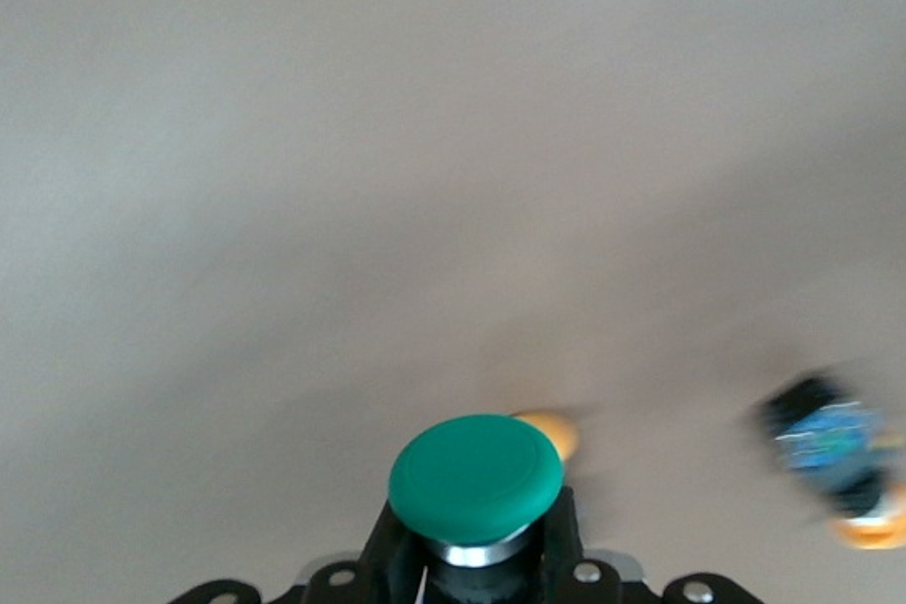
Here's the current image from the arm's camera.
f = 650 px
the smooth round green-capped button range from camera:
13.5 centimetres
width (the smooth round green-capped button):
3.6 centimetres
